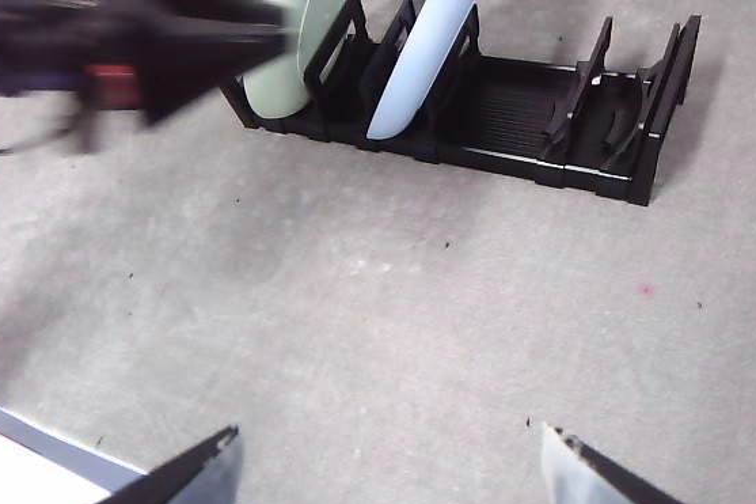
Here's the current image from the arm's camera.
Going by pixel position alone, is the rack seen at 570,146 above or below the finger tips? Above.
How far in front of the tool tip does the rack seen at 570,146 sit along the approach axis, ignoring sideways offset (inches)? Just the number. 16.0
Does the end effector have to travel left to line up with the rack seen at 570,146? No.
